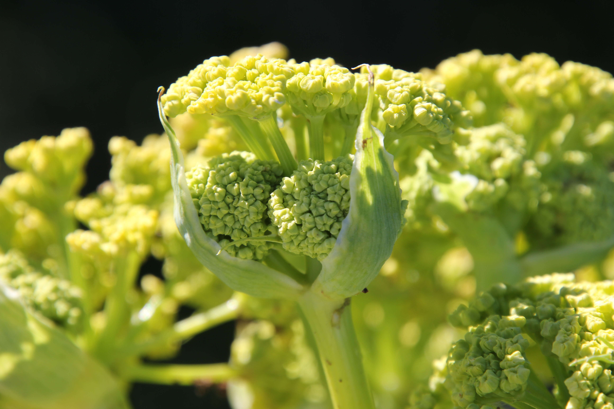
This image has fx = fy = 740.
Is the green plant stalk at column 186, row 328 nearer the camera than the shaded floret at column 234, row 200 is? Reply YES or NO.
NO
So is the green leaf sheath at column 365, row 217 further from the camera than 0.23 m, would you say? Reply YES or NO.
NO
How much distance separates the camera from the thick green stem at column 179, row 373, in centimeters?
The thick green stem at column 179, row 373 has a depth from the camera of 23.0 cm.
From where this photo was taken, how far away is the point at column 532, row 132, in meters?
Measured from the camera, the point at column 532, row 132 is 0.213 m away.
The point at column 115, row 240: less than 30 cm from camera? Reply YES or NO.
YES
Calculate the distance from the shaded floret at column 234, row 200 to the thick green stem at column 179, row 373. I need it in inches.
The shaded floret at column 234, row 200 and the thick green stem at column 179, row 373 are 3.8 in apart.
